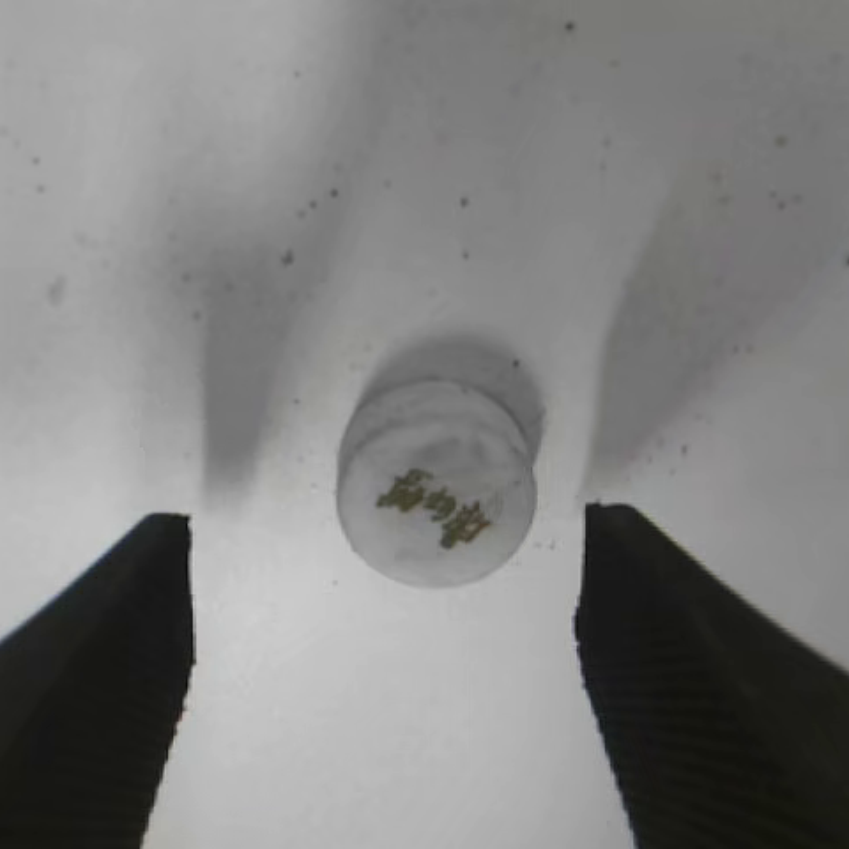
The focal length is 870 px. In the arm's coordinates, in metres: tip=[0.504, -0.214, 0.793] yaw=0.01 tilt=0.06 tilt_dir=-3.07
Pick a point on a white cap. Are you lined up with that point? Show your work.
White cap: at (439, 480)
Where the gripper would land: (392, 541)
Error right in the image ≈ 0.007 m
Error up in the image ≈ 0.010 m
Image right, in the arm's axes = (cos(yaw), sin(yaw)) = (cos(0.01), sin(0.01)) = (1.000, 0.010)
Image up, in the arm's axes = (-sin(yaw), cos(yaw)) = (-0.010, 1.000)
Move = error right · image right + error up · image up = 0.007 · (1.000, 0.010) + 0.010 · (-0.010, 1.000) = (0.007, 0.010) m
New position = tip + move = (0.504, -0.214) + (0.007, 0.010) = (0.511, -0.204) m
Length of the move = √(0.007² + 0.010²) = 0.012 m
Lined up (within 0.02 m)? 0.012 < 0.02, so yes
